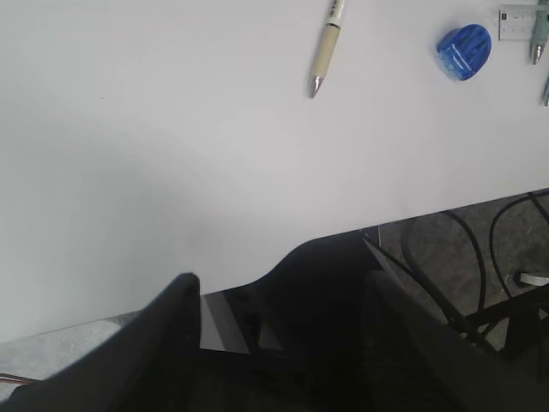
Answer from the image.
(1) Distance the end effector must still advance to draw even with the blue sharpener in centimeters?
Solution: 25.8 cm
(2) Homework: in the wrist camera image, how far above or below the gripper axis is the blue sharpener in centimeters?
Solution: Up 5.5 cm
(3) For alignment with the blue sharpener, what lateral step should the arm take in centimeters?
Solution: Right 14.7 cm
